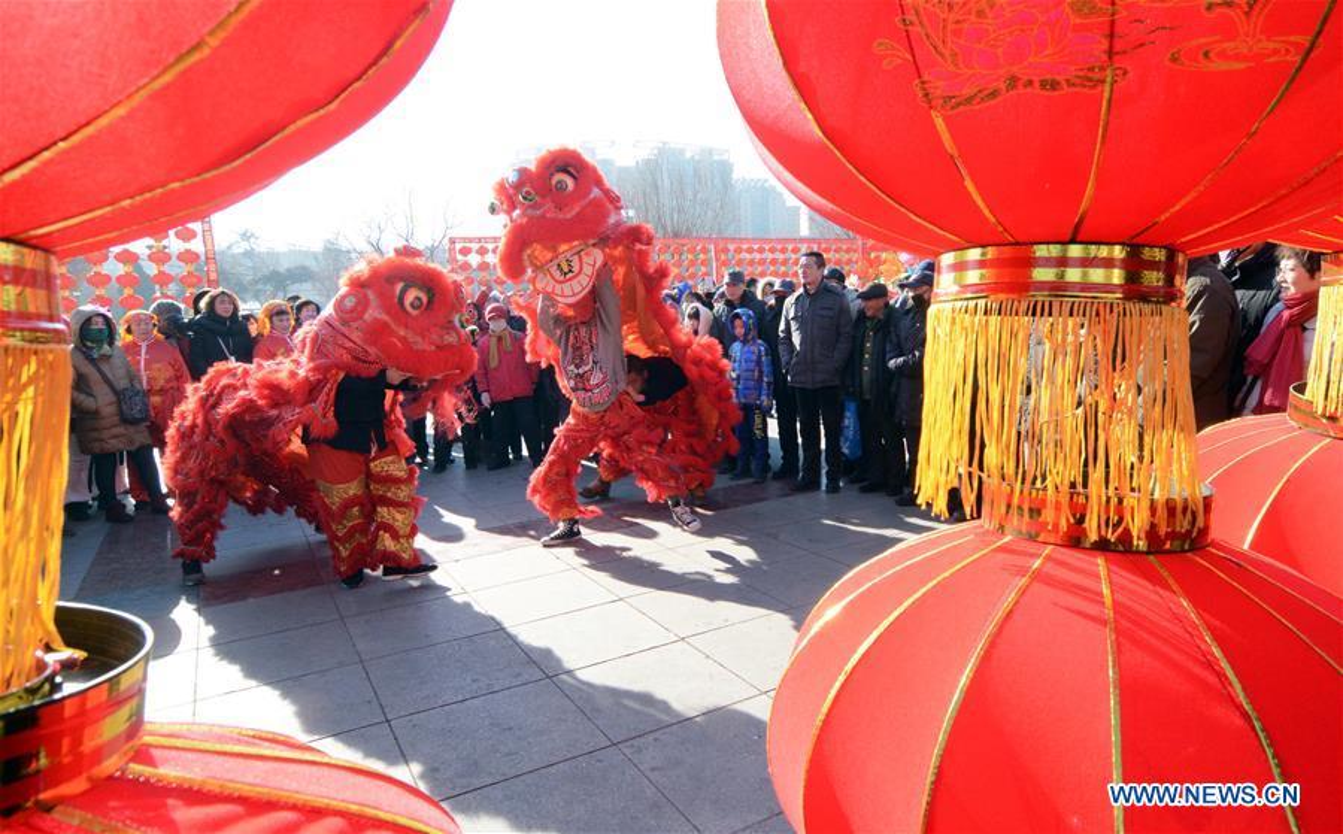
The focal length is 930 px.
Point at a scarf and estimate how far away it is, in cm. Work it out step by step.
Pixel: (1281, 352)
Opposite edges: (1261, 414), (1300, 294)
Size in the image = √((1300 - 1261)² + (414 - 294)²) = 126 px
True size ≈ 55.1 cm
Distance = focal length · true size / size in the image = 930 · 55.1 / 126 = 406.7 cm
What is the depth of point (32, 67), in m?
1.731
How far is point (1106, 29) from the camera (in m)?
2.021
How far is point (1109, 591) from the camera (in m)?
2.316
